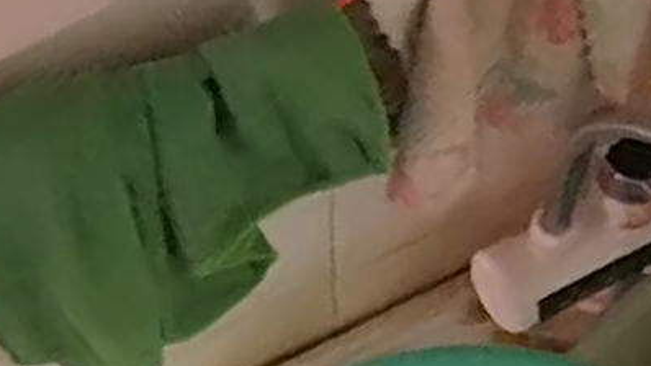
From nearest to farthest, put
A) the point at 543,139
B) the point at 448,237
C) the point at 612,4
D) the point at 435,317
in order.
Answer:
1. the point at 612,4
2. the point at 543,139
3. the point at 448,237
4. the point at 435,317

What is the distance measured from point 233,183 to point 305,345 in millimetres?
298

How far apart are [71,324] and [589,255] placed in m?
0.36

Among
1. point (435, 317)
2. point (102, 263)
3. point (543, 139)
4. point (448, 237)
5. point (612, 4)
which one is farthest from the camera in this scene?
point (435, 317)

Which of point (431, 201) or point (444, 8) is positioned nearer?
point (444, 8)

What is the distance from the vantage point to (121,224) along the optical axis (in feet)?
1.32

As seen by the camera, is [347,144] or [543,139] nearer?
[347,144]

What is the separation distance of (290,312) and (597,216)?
211 mm

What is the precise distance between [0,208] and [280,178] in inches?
4.57

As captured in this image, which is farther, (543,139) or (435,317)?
(435,317)

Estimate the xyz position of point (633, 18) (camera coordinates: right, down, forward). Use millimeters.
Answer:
(146, -78, 489)

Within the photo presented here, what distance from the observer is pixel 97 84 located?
38.7 cm

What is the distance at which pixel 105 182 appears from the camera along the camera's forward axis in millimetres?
396

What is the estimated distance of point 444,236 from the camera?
661 mm

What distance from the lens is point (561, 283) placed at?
0.65 m

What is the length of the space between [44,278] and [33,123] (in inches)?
2.54

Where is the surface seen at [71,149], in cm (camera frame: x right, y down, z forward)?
(-9.6, -1.3, 38.8)

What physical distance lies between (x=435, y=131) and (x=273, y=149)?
0.08 metres

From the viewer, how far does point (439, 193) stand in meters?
0.48

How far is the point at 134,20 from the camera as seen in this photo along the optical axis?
0.39 meters

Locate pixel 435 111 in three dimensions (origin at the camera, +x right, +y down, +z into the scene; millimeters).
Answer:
(49, -31, 456)

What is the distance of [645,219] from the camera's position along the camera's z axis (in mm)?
644

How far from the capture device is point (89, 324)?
416 mm
